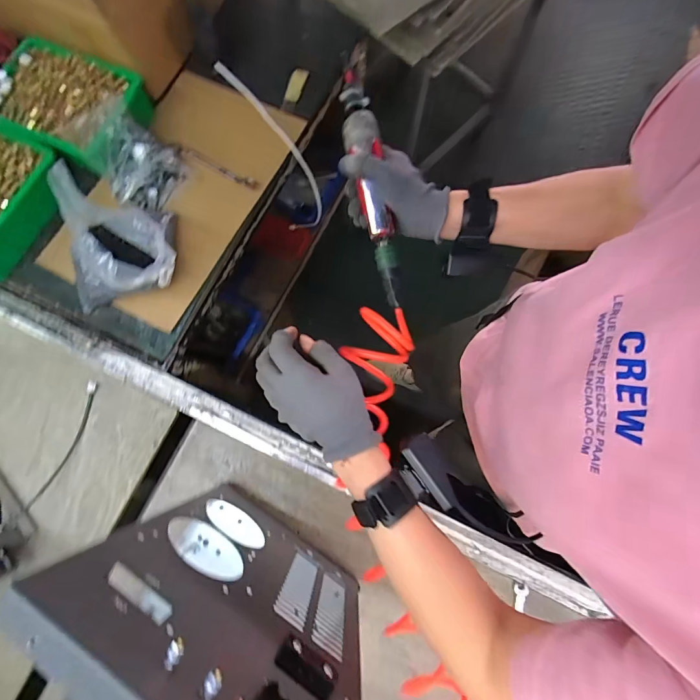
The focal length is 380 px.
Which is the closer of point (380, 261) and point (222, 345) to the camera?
point (380, 261)

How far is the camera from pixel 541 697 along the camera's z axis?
0.229m

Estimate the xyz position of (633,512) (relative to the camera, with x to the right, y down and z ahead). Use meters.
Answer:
(0.158, 0.090, 0.209)

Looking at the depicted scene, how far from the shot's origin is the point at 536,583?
22.30 inches

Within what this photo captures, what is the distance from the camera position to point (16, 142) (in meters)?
0.635

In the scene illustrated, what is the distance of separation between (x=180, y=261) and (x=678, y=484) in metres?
0.687

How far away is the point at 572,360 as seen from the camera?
26.8 cm

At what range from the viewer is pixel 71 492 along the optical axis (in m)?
0.592

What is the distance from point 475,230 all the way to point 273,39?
790 millimetres

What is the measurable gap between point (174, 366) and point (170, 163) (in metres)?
0.362

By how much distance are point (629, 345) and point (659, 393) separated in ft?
0.103

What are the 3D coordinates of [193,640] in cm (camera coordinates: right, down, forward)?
(-11.0, 20.5, 26.4)

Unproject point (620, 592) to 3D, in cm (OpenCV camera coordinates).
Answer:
(15.4, 13.8, 21.4)

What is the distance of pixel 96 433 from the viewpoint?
61.7 centimetres

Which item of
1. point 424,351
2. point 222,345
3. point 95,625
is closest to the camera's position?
point 95,625

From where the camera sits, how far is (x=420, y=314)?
2.544 feet

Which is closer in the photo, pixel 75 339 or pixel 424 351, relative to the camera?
pixel 75 339

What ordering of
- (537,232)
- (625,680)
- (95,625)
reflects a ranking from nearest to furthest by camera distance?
(625,680) → (95,625) → (537,232)

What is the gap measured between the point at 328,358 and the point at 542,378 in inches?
7.26

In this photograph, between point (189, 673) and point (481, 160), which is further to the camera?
point (481, 160)

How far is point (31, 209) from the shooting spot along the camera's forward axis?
621 mm

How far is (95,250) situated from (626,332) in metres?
0.649

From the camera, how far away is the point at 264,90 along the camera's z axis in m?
0.791
